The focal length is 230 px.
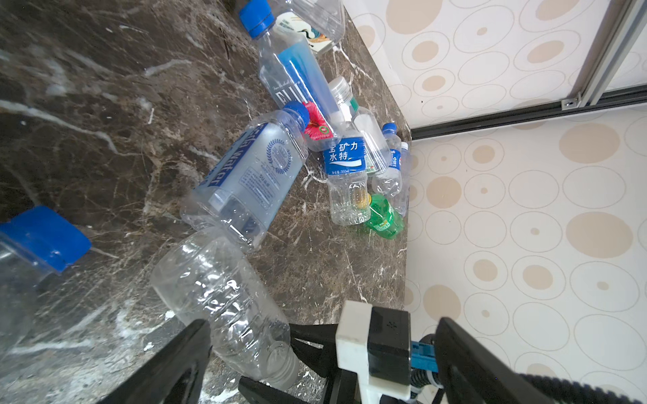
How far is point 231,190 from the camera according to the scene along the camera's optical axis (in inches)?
6.49

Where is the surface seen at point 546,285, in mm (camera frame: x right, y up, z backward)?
(579, -200, -579)

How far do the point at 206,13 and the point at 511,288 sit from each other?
2.749 feet

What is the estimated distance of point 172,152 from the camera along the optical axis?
0.602 ft

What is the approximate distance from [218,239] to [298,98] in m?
0.18

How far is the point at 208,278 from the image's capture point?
14.3cm

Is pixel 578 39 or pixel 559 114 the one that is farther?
pixel 559 114

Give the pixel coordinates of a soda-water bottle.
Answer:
(252, 181)

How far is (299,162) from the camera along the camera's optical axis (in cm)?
22.5

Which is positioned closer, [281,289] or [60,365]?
[60,365]

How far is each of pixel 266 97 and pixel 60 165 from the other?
182 mm

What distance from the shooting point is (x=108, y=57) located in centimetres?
15.3

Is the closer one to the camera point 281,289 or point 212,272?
point 212,272

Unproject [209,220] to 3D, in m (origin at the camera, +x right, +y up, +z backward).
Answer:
(-0.078, -0.012, -0.158)

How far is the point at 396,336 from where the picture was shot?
0.449 feet

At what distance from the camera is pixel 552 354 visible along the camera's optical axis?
0.55 m

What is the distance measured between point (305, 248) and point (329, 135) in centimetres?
14.6

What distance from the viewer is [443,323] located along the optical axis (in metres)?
0.09
